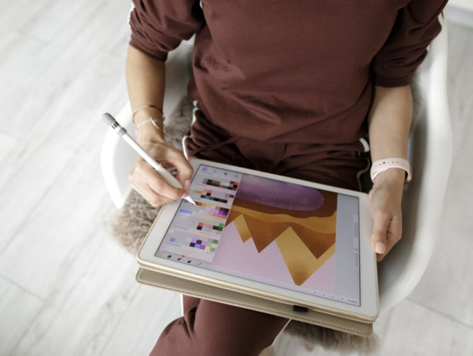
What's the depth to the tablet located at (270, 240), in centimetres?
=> 76.5
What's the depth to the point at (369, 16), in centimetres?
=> 75.0
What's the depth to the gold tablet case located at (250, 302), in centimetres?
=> 73.8
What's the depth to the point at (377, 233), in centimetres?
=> 76.5
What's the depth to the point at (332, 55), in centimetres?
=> 79.5
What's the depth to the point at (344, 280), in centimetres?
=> 73.3
